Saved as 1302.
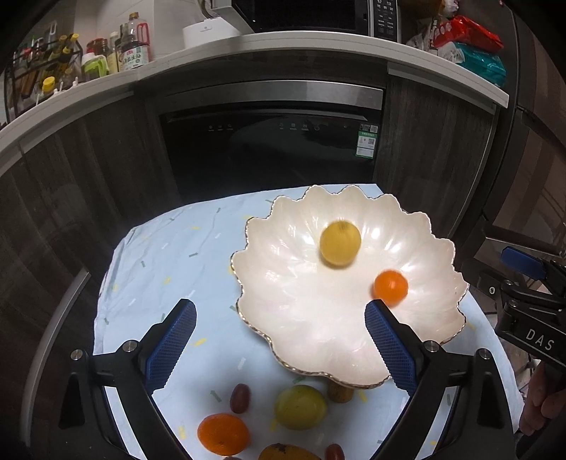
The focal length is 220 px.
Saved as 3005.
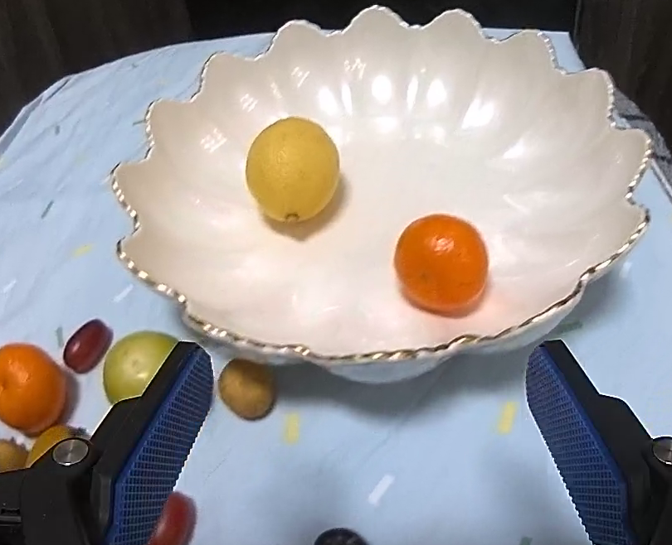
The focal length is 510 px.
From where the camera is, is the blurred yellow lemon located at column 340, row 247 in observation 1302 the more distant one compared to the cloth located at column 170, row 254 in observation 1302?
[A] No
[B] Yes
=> [A]
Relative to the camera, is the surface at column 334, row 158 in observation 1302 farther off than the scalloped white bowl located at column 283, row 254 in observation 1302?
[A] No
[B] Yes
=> [B]
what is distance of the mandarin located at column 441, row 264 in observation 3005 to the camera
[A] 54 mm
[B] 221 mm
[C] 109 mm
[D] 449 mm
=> [B]
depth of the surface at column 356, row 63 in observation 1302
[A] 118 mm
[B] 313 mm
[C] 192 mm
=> [B]
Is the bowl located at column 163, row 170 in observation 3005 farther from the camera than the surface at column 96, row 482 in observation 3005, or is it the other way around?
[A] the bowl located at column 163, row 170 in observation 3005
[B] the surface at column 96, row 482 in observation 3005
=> [A]
